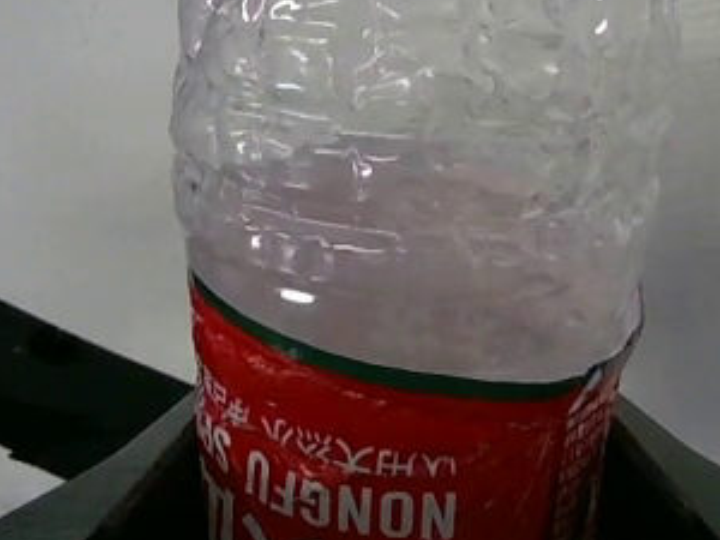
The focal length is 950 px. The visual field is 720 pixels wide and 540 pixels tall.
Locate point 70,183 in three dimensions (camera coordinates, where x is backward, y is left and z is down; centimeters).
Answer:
(-43.6, 13.1, -3.9)

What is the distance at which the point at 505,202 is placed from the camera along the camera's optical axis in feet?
0.326

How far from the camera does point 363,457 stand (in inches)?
3.68

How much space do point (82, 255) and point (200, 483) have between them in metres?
0.346

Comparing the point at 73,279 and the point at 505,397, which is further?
the point at 73,279

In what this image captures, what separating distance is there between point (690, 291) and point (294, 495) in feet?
0.596

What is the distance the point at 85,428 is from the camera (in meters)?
0.175

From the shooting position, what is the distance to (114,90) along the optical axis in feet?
1.320

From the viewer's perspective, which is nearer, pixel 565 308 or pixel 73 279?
pixel 565 308

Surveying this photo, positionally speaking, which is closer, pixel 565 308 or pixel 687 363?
pixel 565 308

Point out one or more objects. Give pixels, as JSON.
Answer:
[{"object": "red-labelled bottle", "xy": [411, 224]}]

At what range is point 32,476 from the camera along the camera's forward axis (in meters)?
0.511

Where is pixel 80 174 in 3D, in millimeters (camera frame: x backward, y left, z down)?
(-430, 125, -43)

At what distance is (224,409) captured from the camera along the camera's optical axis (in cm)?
10.2

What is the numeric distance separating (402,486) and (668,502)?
0.026m

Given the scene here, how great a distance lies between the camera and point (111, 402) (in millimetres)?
175

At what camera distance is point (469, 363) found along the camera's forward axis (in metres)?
0.091
